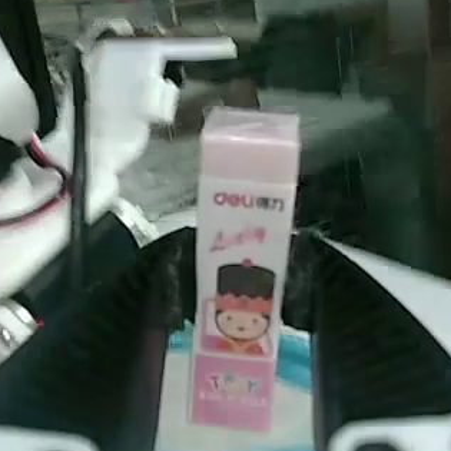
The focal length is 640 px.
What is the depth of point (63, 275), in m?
0.15
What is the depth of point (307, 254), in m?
0.12
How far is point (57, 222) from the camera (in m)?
0.16
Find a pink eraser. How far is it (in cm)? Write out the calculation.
Pixel: (261, 236)
Edge pixels: (196, 264), (285, 273)
Apparent span = √((285 - 196)² + (273 - 264)²) = 89 px
Actual span ≈ 1.7 cm
Depth = focal length · actual span / apparent span = 640 · 1.7 / 89 = 12.2 cm
